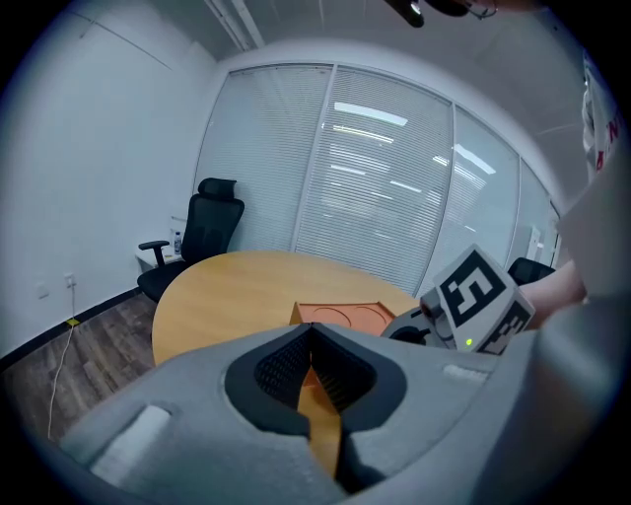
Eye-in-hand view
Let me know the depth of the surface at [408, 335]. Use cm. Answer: I'd say 15.7 cm.
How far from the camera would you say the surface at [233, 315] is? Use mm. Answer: About 326 mm.
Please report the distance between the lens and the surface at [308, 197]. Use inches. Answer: Looks like 43.1 in.
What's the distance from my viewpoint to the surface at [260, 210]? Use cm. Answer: I'd estimate 116.5 cm.
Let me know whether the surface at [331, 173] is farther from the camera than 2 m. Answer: No.
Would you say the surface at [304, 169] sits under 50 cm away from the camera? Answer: No.
